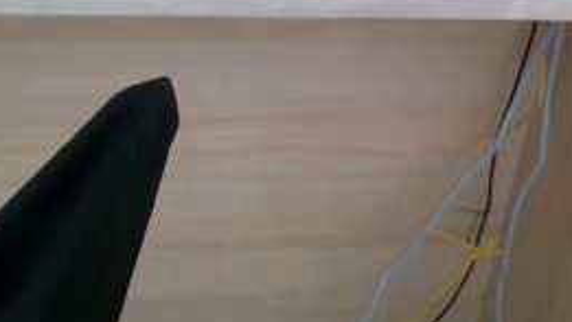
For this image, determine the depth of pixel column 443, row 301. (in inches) That's 40.3 in.
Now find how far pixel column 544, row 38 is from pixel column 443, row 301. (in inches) I get 18.1 in.
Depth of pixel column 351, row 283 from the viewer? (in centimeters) About 100.5 cm.
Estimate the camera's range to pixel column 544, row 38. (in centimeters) About 70.7 cm from the camera.
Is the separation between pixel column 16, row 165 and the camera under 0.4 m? no
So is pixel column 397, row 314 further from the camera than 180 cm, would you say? no
